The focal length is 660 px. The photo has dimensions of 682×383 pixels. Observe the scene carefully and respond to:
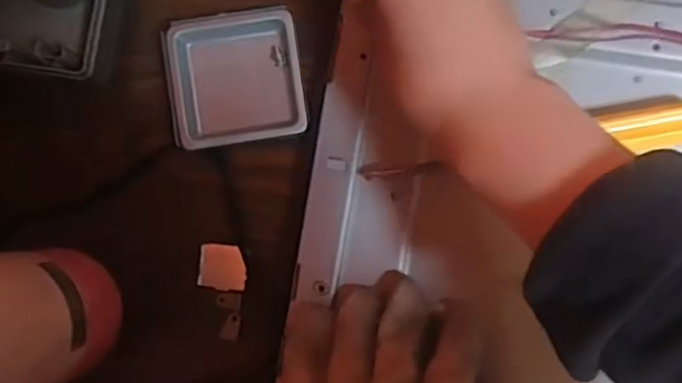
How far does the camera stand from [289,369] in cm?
32.6

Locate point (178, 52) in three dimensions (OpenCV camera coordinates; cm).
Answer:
(-8.7, -7.4, 35.0)

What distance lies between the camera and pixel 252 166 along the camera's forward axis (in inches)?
14.30

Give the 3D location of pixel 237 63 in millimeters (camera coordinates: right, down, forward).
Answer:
(-56, -69, 355)

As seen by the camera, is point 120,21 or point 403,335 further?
point 120,21

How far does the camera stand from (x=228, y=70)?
35.4cm

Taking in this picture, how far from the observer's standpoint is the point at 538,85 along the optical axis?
0.24m

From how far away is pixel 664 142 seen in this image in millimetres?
308

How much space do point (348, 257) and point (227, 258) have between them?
0.227 ft

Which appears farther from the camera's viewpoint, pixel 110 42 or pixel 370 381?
pixel 110 42

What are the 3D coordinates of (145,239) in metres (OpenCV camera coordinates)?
(-0.109, 0.027, 0.365)

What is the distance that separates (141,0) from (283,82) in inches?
3.74

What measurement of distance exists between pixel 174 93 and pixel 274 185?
0.238 ft

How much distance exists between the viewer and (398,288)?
32.1 centimetres

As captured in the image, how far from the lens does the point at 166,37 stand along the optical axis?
0.35m

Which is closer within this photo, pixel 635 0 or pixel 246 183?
pixel 635 0

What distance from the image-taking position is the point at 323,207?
33.6 centimetres

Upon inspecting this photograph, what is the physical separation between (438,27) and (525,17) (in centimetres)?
9.7

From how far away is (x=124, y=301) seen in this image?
36.2 centimetres

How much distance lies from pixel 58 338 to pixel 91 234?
81 millimetres

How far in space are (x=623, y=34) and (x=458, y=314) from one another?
0.519 feet
